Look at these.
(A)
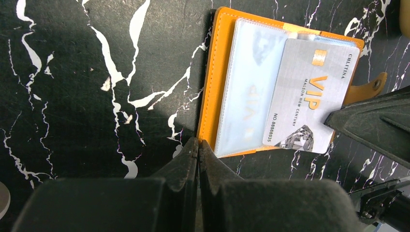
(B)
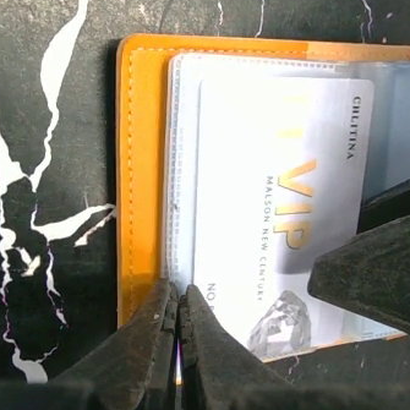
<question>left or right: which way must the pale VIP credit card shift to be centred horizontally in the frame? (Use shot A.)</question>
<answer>left</answer>
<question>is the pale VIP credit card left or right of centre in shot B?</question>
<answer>right</answer>
